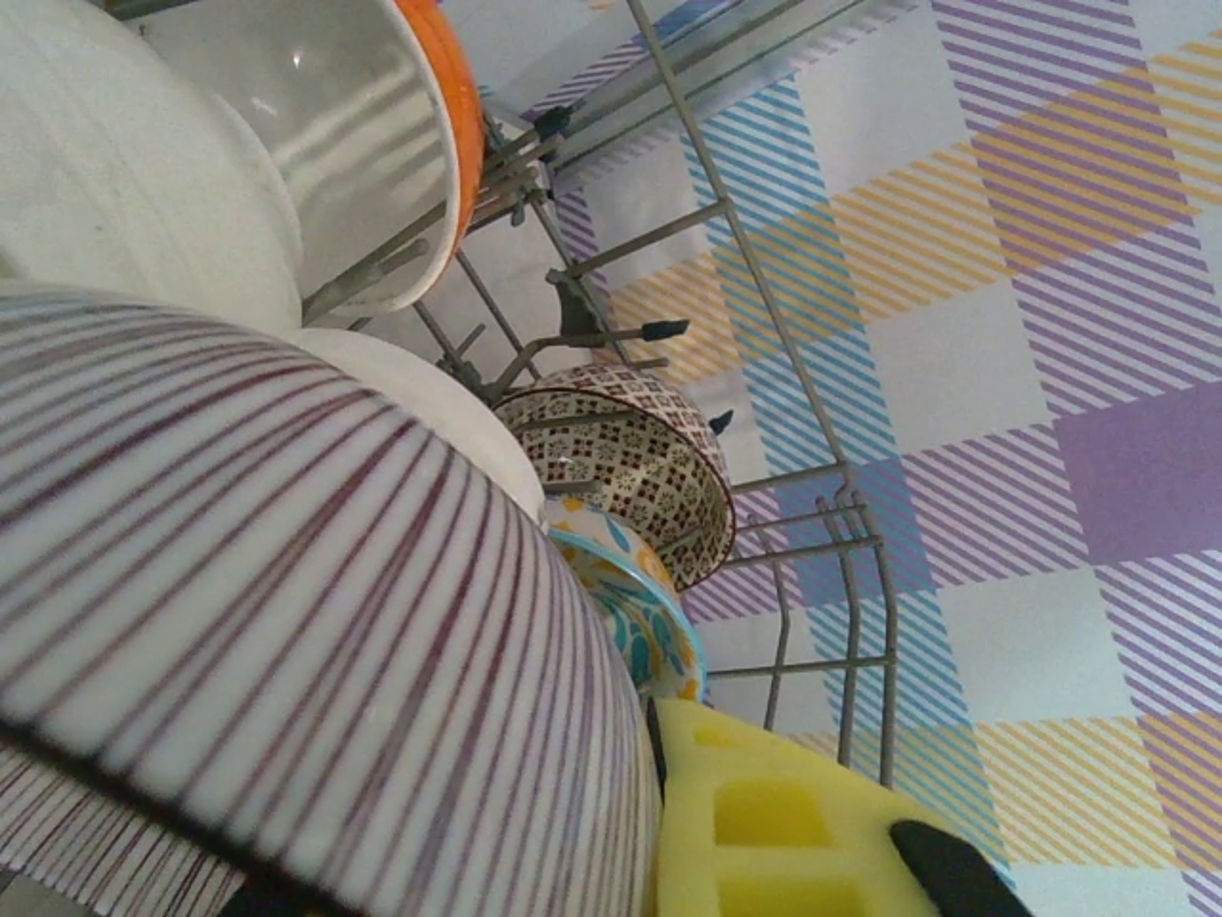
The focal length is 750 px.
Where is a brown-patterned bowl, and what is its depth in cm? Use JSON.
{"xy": [655, 459], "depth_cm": 28.2}
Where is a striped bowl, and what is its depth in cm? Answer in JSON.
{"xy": [333, 682], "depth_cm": 4.8}
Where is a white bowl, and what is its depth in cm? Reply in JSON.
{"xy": [333, 85], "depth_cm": 20.8}
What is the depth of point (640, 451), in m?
0.281
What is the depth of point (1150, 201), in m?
0.402
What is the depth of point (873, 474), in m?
0.492
